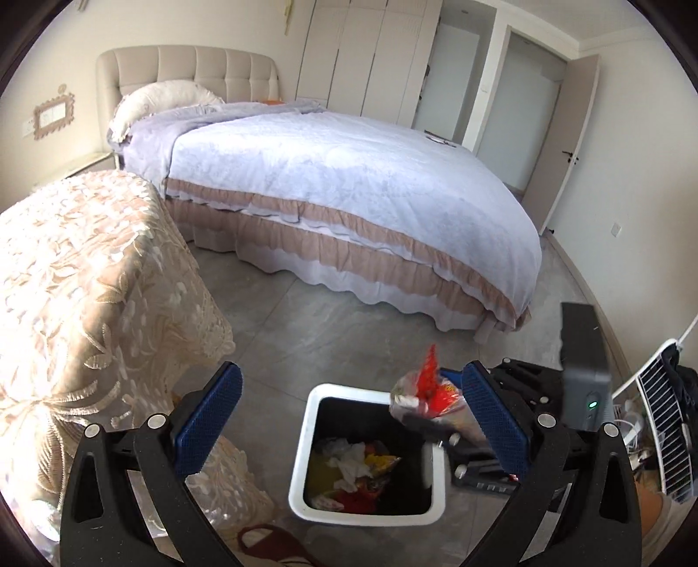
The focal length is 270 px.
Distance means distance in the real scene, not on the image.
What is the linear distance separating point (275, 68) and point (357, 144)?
2194 mm

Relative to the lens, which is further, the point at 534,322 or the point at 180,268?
the point at 534,322

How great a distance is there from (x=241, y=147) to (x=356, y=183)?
0.407 m

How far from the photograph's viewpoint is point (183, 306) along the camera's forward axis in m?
0.242

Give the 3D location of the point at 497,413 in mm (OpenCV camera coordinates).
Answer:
(51, 42, 76)

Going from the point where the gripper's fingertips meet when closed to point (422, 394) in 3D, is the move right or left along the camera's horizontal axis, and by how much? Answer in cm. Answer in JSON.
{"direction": "right", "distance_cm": 5.8}

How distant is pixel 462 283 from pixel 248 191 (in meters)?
0.733

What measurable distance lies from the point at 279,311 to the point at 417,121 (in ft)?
12.853

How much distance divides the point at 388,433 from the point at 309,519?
0.255 meters

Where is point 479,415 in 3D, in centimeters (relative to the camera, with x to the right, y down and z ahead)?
(5.1, 4.9, 9.0)

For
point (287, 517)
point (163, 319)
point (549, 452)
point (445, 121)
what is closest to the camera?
point (549, 452)

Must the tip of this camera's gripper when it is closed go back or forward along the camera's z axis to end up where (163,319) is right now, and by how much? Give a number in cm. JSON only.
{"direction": "forward", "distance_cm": 7.8}

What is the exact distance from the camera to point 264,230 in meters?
0.881

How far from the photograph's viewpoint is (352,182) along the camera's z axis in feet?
2.308

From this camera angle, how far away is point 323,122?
1236mm

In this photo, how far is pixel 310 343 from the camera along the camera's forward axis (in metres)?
0.794

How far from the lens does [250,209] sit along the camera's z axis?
2.732 feet

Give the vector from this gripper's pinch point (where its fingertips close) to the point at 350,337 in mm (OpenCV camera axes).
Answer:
(0, 108, 708)

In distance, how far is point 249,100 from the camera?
1.819m

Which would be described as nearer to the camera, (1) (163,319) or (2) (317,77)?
(1) (163,319)

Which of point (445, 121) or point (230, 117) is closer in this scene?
point (230, 117)

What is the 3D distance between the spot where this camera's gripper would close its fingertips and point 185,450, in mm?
88

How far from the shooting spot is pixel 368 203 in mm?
719

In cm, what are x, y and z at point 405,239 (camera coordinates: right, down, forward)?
(15.5, -15.0, 73.9)

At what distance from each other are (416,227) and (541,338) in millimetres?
863

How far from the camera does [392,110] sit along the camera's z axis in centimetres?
259.2

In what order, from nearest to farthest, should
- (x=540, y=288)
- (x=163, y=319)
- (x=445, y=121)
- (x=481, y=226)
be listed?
(x=163, y=319)
(x=481, y=226)
(x=540, y=288)
(x=445, y=121)
